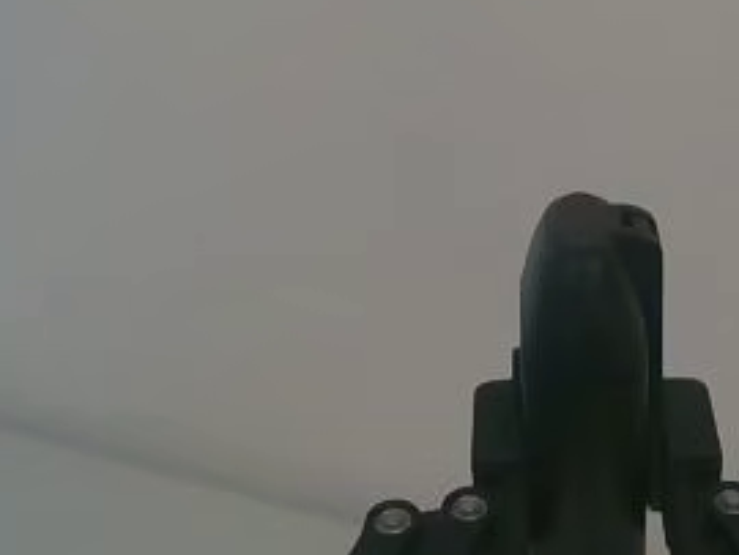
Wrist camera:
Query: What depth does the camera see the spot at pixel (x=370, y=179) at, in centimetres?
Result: About 60.2 cm.
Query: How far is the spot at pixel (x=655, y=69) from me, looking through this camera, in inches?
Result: About 19.9 in.
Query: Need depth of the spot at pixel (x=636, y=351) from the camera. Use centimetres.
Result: About 15.3 cm.
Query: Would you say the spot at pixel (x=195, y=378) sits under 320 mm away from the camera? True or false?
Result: False.
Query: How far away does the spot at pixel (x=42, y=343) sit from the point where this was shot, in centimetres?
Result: About 76.2 cm.
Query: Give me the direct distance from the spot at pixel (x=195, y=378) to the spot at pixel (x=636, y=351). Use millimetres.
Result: About 573 mm.
